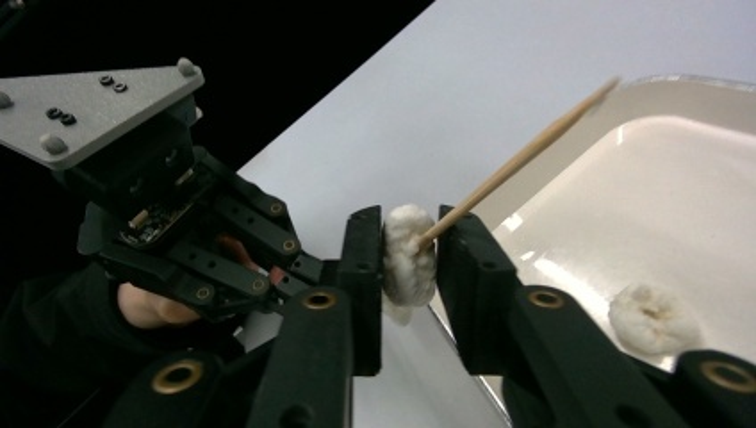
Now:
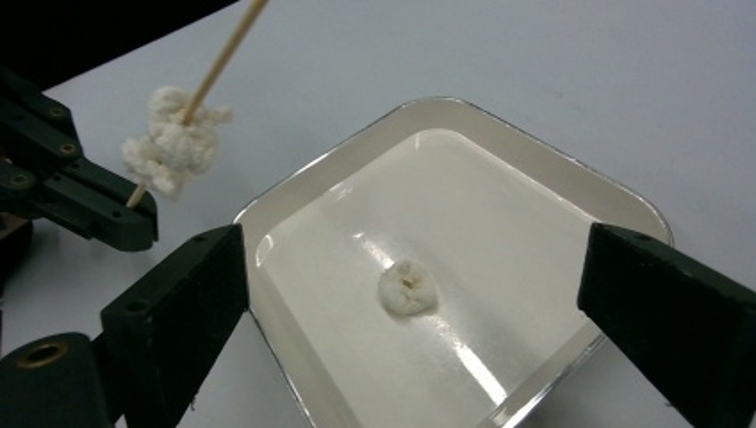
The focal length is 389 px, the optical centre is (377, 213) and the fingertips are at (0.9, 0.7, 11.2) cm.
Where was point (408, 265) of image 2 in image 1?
[646, 290]
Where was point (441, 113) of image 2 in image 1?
[649, 98]
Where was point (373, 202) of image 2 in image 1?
[572, 219]
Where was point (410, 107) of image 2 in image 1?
[606, 101]
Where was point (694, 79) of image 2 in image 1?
out of view
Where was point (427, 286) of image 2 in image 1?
[681, 315]
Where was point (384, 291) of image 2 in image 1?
[620, 325]
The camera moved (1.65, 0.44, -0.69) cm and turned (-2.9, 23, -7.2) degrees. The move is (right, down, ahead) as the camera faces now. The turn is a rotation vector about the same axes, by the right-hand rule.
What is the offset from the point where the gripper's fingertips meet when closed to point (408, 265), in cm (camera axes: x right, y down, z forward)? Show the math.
In image 1: (646, 290)
Lens distortion: small
With the camera's turn undone = (646, 290) rotated by (2.9, -23, 7.2) degrees = (448, 278)
Parallax in x = 448 - 408 = 40 px
Pixels from centre = 448 - 377 = 71 px
Depth = (focal length · move right - pixels from centre · move ahead) / parallax = (389 · 1.65 - 71 · (-0.69)) / 40 = (641.85 - (-48.99)) / 40 = 690.84 / 40 = 17.3 cm
Right of the camera = (x - centre x) · depth / focal length = (408 - 377) · 17.3 / 389 = 1.4 cm
Down from the camera = (y - centre y) · depth / focal length = (265 - 213) · 17.3 / 389 = 2.3 cm
From the fingertips = (right, down, depth) - fingertips = (1.4, 2.3, 17.3) - (0.9, 0.7, 11.2) = (0.5, 1.6, 6.1) cm
Between the fingers? no
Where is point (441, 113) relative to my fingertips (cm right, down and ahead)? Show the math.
In image 1: (649, 98)
Lens distortion: small
With the camera's turn undone = (649, 98) rotated by (2.9, -23, 7.2) degrees = (472, 118)
Parallax in x = 472 - 441 = 31 px
Pixels from centre = 472 - 377 = 95 px
Depth = (focal length · move right - pixels from centre · move ahead) / parallax = (389 · 1.65 - 95 · (-0.69)) / 31 = (641.85 - (-65.55)) / 31 = 707.4 / 31 = 22.8 cm
Right of the camera = (x - centre x) · depth / focal length = (441 - 377) · 22.8 / 389 = 3.8 cm
Down from the camera = (y - centre y) · depth / focal length = (113 - 213) · 22.8 / 389 = -5.9 cm
From the fingertips = (right, down, depth) - fingertips = (3.8, -5.9, 22.8) - (0.9, 0.7, 11.2) = (2.9, -6.6, 11.6) cm
Between the fingers? no
